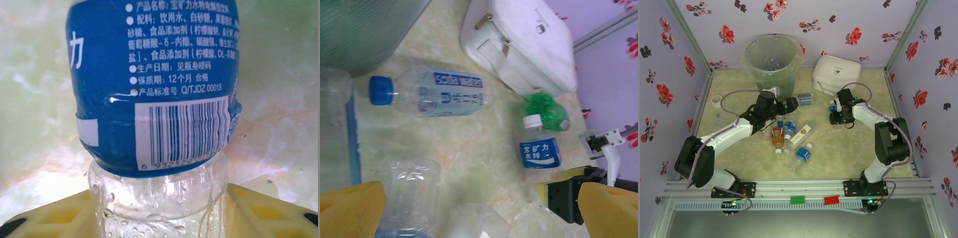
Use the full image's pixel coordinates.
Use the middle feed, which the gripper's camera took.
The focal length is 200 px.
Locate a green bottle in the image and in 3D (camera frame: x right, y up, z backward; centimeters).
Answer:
(547, 110), at (13.1, 1.6, -37.5)

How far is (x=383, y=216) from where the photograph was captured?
16.6 cm

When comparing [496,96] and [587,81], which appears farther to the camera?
[587,81]

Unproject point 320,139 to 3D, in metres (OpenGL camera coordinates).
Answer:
(-0.128, -0.017, -0.156)

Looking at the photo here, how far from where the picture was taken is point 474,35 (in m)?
0.333

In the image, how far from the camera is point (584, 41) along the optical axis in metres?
0.689

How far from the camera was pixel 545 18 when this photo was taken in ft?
1.392

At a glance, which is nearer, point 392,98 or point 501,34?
point 392,98

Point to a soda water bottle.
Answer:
(439, 94)

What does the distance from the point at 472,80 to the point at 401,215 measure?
18.3cm

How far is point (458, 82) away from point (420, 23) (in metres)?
0.145

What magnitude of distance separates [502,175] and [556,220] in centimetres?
16.7

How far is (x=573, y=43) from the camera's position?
71.1 cm

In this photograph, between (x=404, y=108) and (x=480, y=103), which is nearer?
(x=404, y=108)

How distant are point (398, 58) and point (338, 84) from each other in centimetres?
11.4

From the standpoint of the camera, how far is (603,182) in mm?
253

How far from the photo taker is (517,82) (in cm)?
36.2

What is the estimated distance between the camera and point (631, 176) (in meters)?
0.579

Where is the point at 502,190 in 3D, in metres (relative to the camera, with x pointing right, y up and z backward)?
(0.038, -0.119, -0.323)
